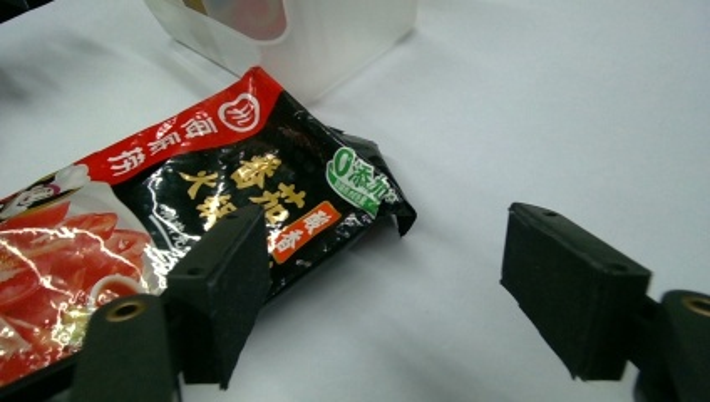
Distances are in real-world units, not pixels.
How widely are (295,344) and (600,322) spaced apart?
0.116 m

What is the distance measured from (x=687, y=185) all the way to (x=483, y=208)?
91 mm

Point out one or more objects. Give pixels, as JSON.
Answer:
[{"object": "clear plastic bin", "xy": [335, 32]}]

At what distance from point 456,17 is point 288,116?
6.96 inches

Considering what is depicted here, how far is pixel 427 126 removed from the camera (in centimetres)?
21.5

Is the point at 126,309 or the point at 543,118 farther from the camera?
the point at 543,118

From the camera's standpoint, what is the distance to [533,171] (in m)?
0.183

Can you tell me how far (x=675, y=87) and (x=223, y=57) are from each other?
288 millimetres

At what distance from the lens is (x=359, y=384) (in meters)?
0.137

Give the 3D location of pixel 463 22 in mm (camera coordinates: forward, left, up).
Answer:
(275, -83, 136)

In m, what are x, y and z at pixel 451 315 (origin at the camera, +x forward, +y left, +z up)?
(0.147, -0.039, -0.046)

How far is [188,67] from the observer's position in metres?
0.306

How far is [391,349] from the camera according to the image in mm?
143

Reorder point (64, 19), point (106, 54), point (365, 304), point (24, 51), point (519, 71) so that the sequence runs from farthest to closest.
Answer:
point (64, 19)
point (24, 51)
point (106, 54)
point (519, 71)
point (365, 304)

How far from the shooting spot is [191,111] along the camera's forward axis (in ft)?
0.638

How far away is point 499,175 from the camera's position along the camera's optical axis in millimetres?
185

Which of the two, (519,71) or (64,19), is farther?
(64,19)

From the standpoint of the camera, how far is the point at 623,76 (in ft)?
0.699
